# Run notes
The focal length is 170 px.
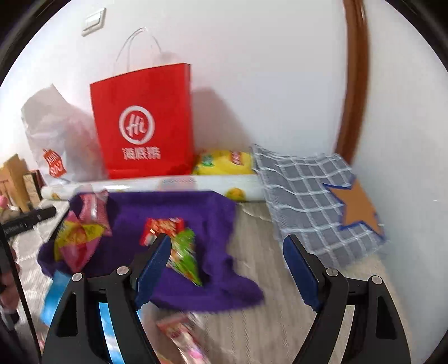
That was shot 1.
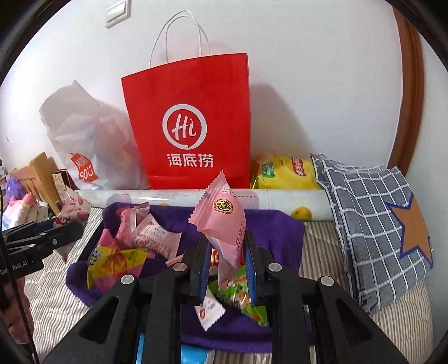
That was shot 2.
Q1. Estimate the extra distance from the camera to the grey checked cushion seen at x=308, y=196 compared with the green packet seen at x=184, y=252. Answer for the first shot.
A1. roughly 13 cm

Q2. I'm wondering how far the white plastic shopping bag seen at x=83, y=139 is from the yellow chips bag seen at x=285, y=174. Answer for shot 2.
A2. roughly 43 cm

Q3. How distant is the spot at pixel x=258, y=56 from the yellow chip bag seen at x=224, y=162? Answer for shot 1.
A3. roughly 30 cm

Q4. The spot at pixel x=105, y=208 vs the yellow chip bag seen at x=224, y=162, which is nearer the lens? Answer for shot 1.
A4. the spot at pixel x=105, y=208

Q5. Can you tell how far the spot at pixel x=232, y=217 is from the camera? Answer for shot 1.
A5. roughly 30 cm

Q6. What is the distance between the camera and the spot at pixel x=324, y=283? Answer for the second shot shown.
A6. roughly 6 cm

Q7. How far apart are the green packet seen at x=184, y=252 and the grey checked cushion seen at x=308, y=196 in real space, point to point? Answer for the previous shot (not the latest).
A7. roughly 26 cm

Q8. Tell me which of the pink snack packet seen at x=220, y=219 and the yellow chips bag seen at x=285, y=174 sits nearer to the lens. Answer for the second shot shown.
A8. the pink snack packet

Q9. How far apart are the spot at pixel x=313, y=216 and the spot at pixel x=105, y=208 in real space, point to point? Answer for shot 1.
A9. roughly 40 cm

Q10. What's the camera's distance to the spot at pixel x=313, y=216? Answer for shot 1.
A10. roughly 29 cm

